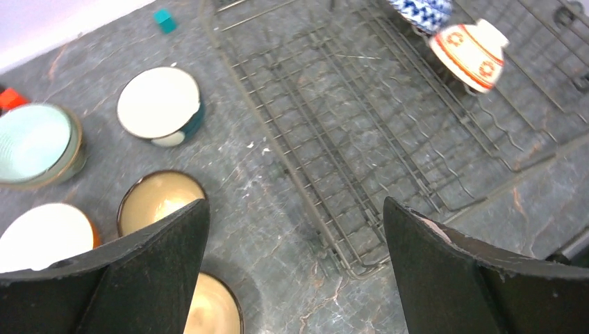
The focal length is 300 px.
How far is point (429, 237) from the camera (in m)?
0.10
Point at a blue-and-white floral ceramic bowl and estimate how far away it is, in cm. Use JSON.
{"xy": [426, 13], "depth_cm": 42.2}
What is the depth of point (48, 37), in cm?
52.1
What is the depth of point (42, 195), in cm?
43.4
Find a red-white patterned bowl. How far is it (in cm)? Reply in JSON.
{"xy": [467, 45], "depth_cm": 38.6}
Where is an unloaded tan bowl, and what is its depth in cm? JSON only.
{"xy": [166, 189], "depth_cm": 39.5}
